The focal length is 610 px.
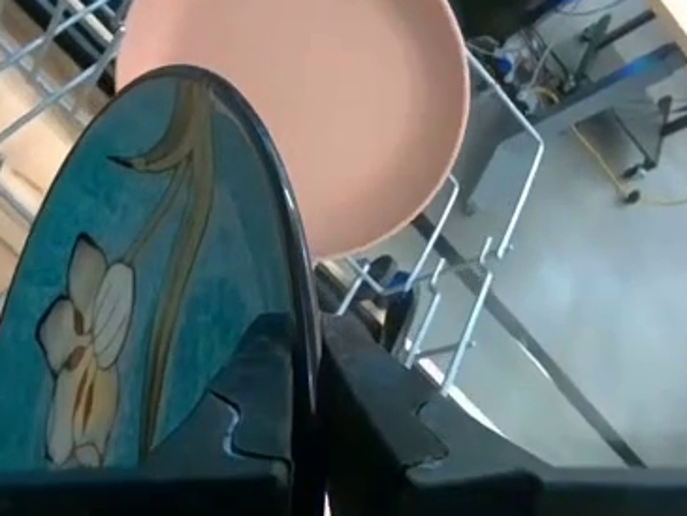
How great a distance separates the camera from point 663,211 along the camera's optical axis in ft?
9.600

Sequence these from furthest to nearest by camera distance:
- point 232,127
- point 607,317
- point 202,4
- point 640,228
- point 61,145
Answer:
point 640,228 > point 607,317 > point 61,145 > point 202,4 > point 232,127

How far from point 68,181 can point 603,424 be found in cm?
227.1

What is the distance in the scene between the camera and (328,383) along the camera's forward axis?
88 mm

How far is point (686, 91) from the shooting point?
9.698 ft

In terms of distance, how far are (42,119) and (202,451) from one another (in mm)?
379

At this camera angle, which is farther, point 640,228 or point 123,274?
point 640,228

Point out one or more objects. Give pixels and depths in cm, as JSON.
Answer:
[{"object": "teal flowered plate", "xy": [149, 298], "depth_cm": 16.0}, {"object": "pink plate", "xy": [328, 74], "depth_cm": 34.5}]

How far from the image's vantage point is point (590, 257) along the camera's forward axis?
7.999 ft

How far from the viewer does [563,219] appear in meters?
2.406

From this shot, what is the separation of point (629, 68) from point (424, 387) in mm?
2081

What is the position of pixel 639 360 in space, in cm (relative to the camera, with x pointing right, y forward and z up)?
(108.4, 242.6, -37.8)

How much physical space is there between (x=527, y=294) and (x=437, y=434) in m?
2.150

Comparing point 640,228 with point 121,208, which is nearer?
point 121,208

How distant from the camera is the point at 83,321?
7.38 inches

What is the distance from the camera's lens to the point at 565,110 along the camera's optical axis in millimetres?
2017

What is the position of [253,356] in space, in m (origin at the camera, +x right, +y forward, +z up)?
(-0.013, 0.085, -0.014)

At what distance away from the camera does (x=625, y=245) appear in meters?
2.630
